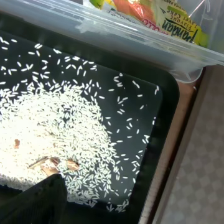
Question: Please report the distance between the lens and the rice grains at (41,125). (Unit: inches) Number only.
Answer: 9.9

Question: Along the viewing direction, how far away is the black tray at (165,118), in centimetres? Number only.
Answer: 23.6

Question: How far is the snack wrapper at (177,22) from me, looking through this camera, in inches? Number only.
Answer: 8.6

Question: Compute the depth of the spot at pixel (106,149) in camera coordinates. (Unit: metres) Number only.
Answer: 0.248

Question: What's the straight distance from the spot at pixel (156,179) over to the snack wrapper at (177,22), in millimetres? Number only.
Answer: 191

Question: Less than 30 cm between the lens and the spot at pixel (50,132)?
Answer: yes

